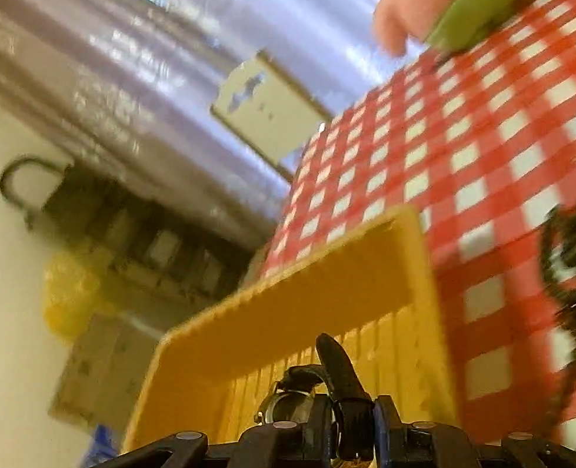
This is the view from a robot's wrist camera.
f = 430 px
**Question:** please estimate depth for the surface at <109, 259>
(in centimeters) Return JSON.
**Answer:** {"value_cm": 203.5}

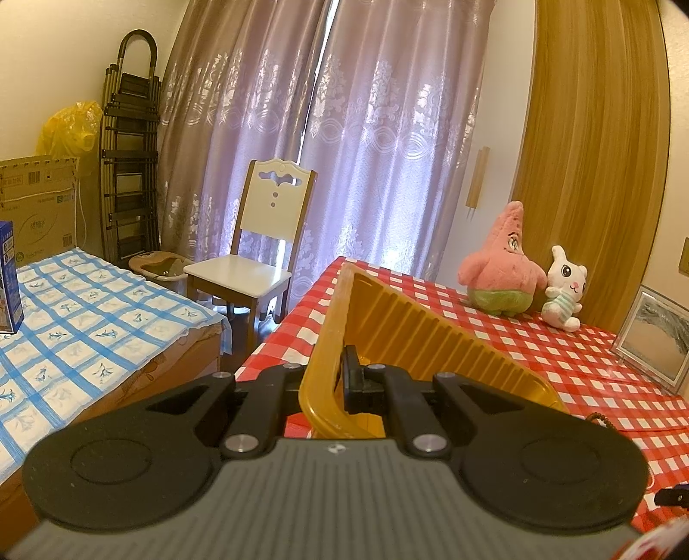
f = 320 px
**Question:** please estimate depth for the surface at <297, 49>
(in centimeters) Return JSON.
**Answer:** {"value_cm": 139.3}

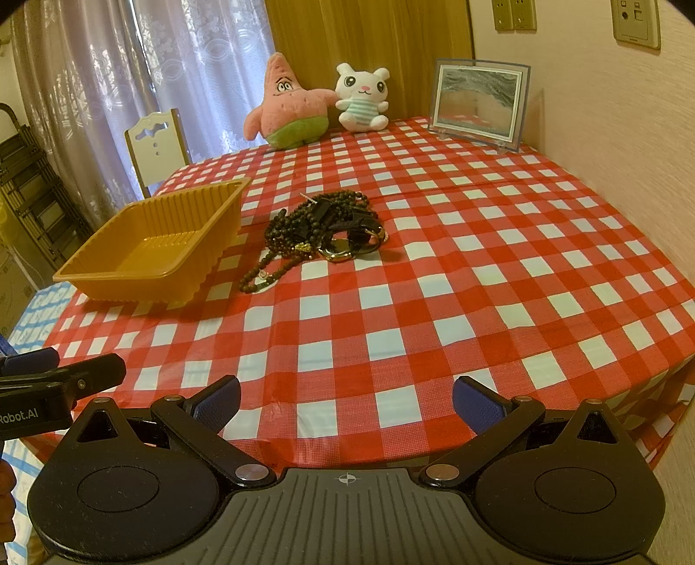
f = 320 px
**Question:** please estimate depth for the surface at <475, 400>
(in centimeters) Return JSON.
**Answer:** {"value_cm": 10.6}

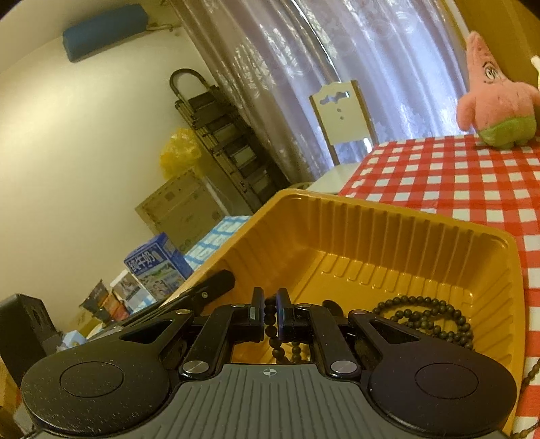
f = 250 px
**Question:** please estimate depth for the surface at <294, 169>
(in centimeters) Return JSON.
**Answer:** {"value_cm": 213.9}

